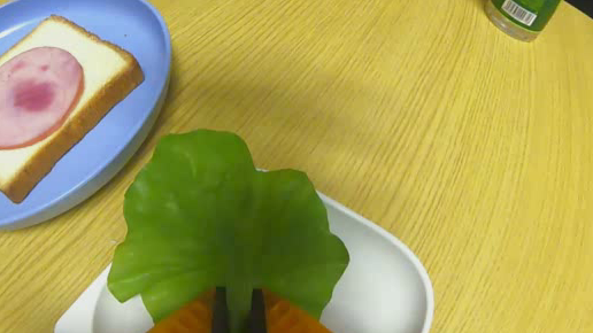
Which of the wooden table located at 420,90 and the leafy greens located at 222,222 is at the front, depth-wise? The leafy greens.
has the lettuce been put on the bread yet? No, the lettuce is still in the gripper, away from the bread.
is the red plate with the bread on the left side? The plate with the bread is on the left, but it's blue, not red.
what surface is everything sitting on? A light wood-grain table
